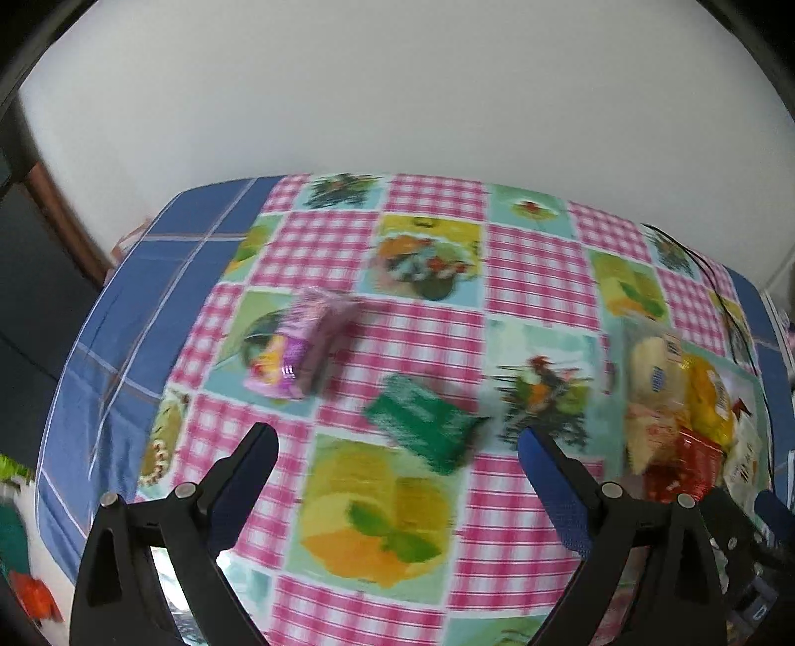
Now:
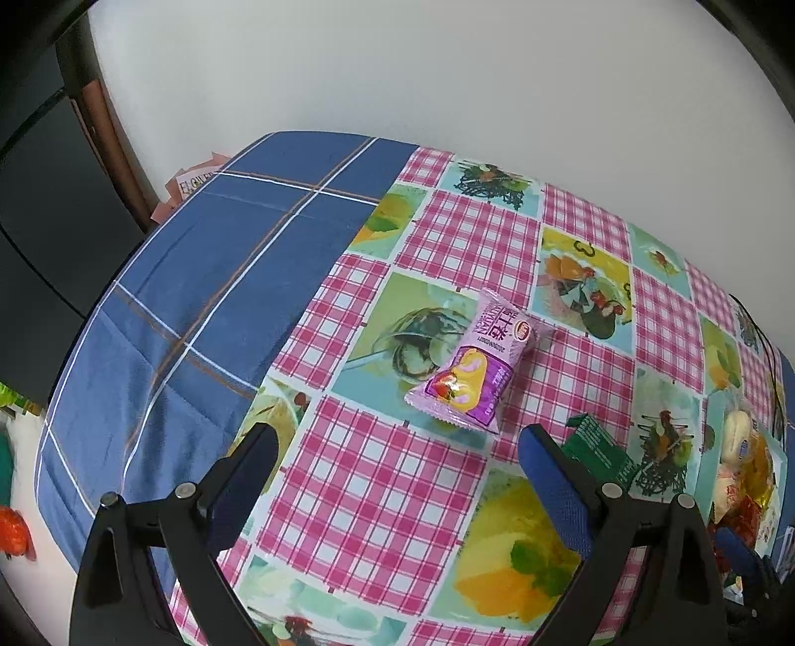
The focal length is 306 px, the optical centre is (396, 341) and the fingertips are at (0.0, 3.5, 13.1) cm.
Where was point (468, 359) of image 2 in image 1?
[273, 343]
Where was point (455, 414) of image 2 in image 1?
[274, 390]
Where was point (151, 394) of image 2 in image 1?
[101, 418]
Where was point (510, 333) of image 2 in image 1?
[306, 315]
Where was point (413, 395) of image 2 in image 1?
[247, 380]
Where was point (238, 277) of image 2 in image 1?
[151, 321]
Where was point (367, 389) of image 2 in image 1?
[226, 383]
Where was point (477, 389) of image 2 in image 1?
[278, 365]
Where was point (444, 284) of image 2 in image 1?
[283, 290]
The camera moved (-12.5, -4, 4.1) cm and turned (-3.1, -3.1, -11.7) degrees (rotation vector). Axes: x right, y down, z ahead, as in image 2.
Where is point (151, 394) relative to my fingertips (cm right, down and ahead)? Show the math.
Match in image 1: (101, 418)
Lens distortion: too large to triangulate
Depth by eye: about 20.2 cm
Right of the camera: about -21.6 cm
Down from the camera: about 4.7 cm
Offset = (right, down, depth) - fingertips = (-21.6, 4.7, 20.2) - (0.0, 3.5, 13.1) = (-21.6, 1.2, 7.1) cm
Would closing now pinch that exact spot? no
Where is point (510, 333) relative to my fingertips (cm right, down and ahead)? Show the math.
Match in image 1: (306, 315)
Lens distortion: small
With the camera's turn undone = (306, 315) rotated by (3.1, 3.1, 11.7) degrees = (332, 283)
Parallax in x = 332 - 510 = -178 px
Pixels from centre = 332 - 396 = -64 px
Depth = (focal length * move right - pixels from centre * move ahead) / parallax = (306 * (-12.5) - (-64) * 4.1) / (-178) = (-3825 - (-262.4)) / (-178) = -3562.6 / (-178) = 20.0 cm
Right of the camera: about 7.8 cm
Down from the camera: about -0.5 cm
Offset = (right, down, depth) - fingertips = (7.8, -0.5, 20.0) - (0.0, 3.5, 13.1) = (7.8, -4.0, 6.9) cm
Would closing now pinch that exact spot? no
